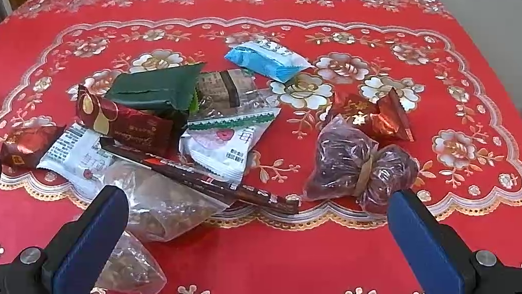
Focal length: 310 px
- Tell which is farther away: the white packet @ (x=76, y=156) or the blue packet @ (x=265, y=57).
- the blue packet
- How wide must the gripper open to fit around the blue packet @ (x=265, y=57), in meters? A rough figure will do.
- 0.03 m
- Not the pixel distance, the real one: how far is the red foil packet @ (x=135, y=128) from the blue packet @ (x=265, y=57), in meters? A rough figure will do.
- 0.14 m
